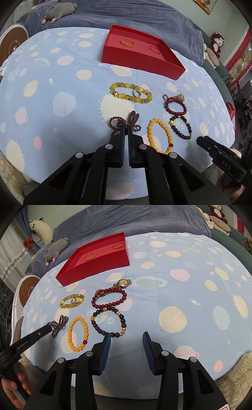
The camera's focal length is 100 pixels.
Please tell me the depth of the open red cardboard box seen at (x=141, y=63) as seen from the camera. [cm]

22.7 centimeters

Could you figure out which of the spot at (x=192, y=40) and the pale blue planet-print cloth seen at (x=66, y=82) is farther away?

the spot at (x=192, y=40)

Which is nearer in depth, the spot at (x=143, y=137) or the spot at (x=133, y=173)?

the spot at (x=133, y=173)

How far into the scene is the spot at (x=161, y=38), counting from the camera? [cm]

78.4 centimeters

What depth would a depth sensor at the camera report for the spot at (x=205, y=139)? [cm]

13.2 centimeters

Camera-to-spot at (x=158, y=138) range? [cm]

15.9 centimeters

